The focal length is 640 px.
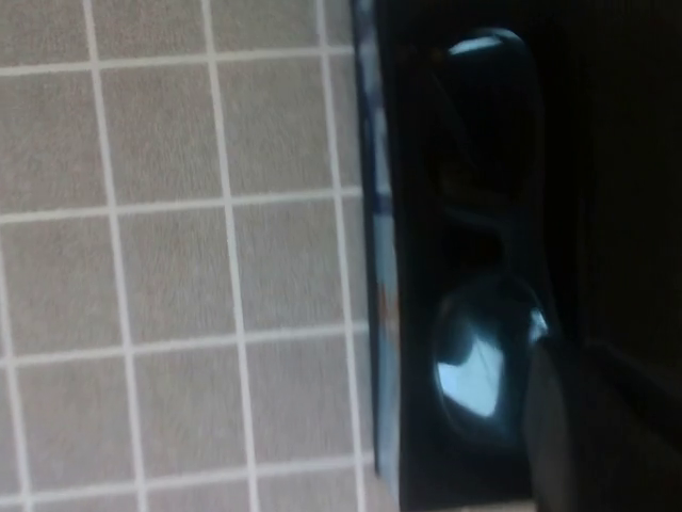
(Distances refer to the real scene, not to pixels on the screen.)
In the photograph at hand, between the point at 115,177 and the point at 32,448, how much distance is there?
9.7 cm

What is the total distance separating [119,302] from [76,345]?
0.020m

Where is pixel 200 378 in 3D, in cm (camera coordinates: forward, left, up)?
(22.7, 4.6, -4.1)

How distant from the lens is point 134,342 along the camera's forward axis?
0.733ft

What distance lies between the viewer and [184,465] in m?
0.230

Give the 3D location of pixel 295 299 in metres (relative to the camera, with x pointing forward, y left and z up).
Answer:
(0.228, 0.013, -0.013)

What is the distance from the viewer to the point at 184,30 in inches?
8.46

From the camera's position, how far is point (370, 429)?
236 millimetres

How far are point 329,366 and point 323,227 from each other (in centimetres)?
5.0

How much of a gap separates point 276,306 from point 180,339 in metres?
0.035

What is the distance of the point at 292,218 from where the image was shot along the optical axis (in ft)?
0.742

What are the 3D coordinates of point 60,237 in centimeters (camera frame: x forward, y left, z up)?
(21.6, 9.1, 0.9)

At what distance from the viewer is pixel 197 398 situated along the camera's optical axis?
0.748ft

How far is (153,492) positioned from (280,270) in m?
0.090

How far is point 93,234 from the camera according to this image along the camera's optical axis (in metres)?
0.218

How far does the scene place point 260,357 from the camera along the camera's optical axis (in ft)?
0.751

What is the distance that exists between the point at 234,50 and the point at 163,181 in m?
0.051

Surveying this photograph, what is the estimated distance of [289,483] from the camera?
0.234 meters
